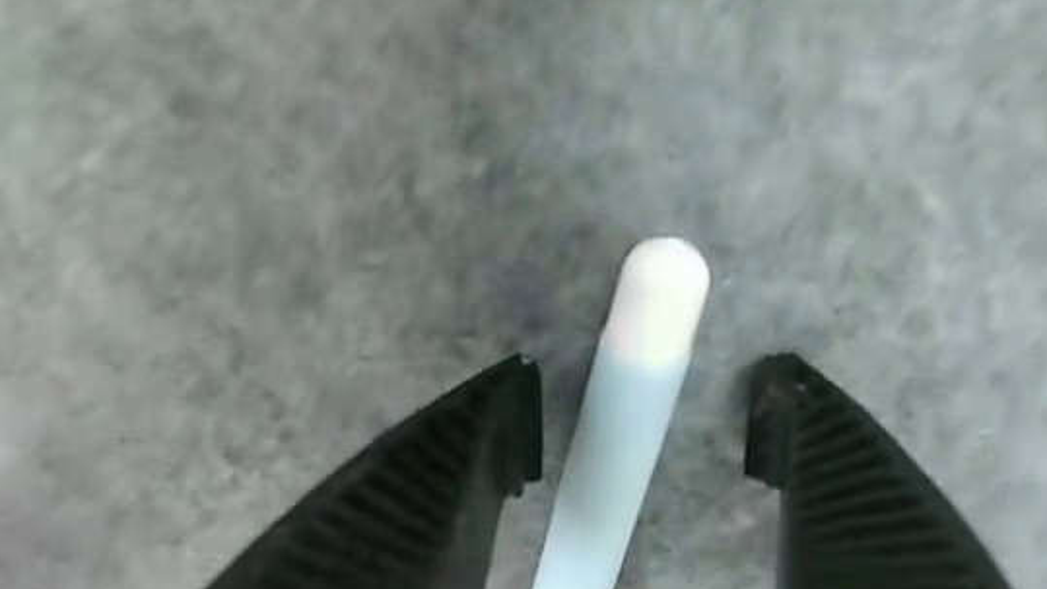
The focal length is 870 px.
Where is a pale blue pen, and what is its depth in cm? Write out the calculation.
Location: (626, 401)
Opposite edges: (568, 458), (649, 479)
Span in the image = sqrt((649 - 568)**2 + (479 - 458)**2) = 84 px
Physical span ~ 1.4 cm
Distance = focal length * physical span / span in the image = 870 * 1.4 / 84 = 14.5 cm
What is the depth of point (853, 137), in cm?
12.5
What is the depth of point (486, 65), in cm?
12.5
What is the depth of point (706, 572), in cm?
16.7
